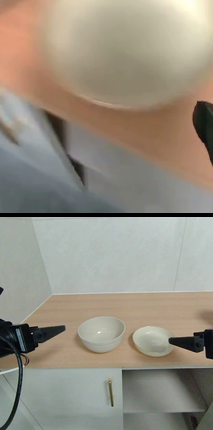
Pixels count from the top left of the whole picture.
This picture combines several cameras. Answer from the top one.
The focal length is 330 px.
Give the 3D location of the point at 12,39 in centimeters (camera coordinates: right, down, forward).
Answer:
(-8.5, -6.1, 29.0)

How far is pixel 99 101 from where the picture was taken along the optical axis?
0.802ft

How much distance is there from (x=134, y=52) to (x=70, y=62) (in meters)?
0.05

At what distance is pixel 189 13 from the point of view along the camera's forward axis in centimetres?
28.2

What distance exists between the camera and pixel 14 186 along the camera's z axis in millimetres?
1018

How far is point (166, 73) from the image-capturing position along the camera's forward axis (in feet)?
0.87

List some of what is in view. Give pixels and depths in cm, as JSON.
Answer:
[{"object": "cream bowl", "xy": [140, 27], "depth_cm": 28.6}]

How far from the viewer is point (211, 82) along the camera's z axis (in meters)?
0.26

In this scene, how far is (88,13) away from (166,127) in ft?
0.41

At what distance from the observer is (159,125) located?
0.25m

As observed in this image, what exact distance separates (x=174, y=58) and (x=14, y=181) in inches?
34.52

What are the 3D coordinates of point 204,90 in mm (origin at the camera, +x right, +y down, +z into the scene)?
(70, -11, 257)

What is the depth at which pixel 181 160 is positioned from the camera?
0.23 meters

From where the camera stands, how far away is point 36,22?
298 millimetres

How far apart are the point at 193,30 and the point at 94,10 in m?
0.08
